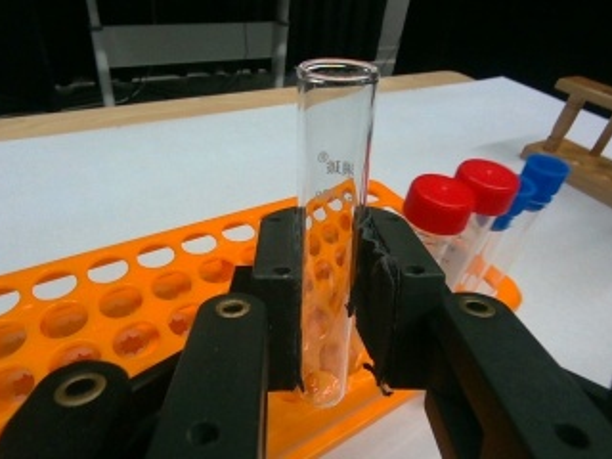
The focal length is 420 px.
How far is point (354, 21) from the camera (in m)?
2.452
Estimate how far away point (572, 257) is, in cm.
31.6
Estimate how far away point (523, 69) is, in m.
1.154
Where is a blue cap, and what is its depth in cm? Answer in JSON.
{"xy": [546, 169], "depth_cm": 16.4}
